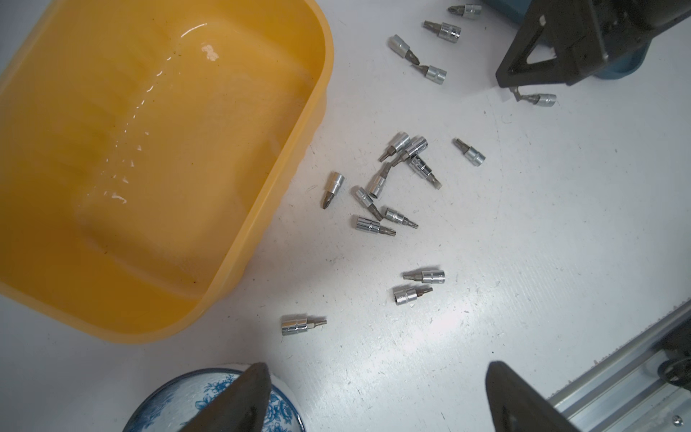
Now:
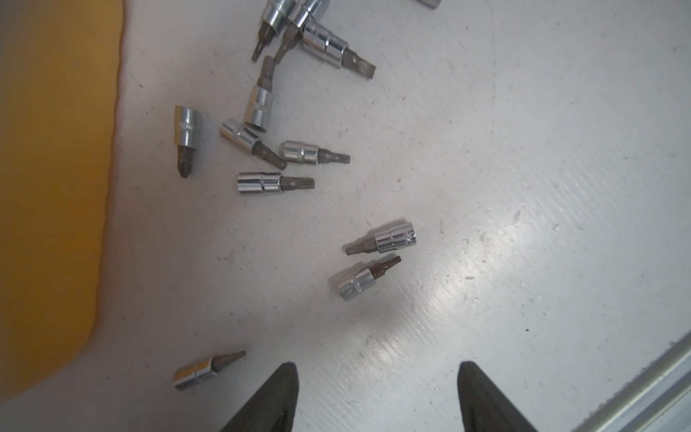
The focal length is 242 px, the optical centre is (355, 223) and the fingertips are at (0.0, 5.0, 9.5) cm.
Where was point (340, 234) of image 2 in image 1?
[400, 266]
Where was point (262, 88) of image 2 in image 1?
[382, 177]
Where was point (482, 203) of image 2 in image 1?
[481, 271]
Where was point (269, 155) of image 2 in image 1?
[376, 212]
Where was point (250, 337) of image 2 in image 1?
[330, 313]
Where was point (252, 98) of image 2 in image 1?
[375, 180]
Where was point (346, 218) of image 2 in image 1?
[406, 258]
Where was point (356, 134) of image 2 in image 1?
[422, 214]
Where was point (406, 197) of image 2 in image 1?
[441, 255]
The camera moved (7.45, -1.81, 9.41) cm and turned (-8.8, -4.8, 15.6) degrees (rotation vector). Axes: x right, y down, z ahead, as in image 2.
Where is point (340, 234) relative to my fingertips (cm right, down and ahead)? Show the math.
In image 1: (400, 266)
Lens distortion: small
Corrected for the turn = (400, 266) rotated by (8.8, 4.8, -15.6) degrees = (426, 213)
Shift in x = 426 - 340 = 86 px
Pixels from centre = 426 - 355 = 71 px
Depth = (focal length × move right - pixels from centre × move ahead) / shift = (242 × 7.45 - 71 × 9.41) / 86 = (1802.9 - 668.11) / 86 = 1134.79 / 86 = 13.2 cm
Right of the camera = (x - centre x) × depth / focal length = (340 - 355) × 13.2 / 242 = -0.8 cm
Down from the camera = (y - centre y) × depth / focal length = (234 - 223) × 13.2 / 242 = 0.6 cm
From the fingertips = (right, down, depth) - fingertips = (-0.8, 0.6, 13.2) - (0.0, 5.0, 9.5) = (-0.8, -4.4, 3.7) cm
Between the fingers? no
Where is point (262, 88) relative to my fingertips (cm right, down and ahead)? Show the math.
In image 1: (382, 177)
Lens distortion: small
Corrected for the turn = (382, 177) rotated by (8.8, 4.8, -15.6) degrees = (385, 128)
Shift in x = 385 - 262 = 123 px
Pixels from centre = 385 - 355 = 30 px
Depth = (focal length × move right - pixels from centre × move ahead) / shift = (242 × 7.45 - 30 × 9.41) / 123 = (1802.9 - 282.3) / 123 = 1520.6 / 123 = 12.4 cm
Right of the camera ≈ -4.8 cm
Down from the camera ≈ -6.5 cm
From the fingertips = (right, down, depth) - fingertips = (-4.8, -6.5, 12.4) - (0.0, 5.0, 9.5) = (-4.8, -11.5, 2.9) cm
Between the fingers? no
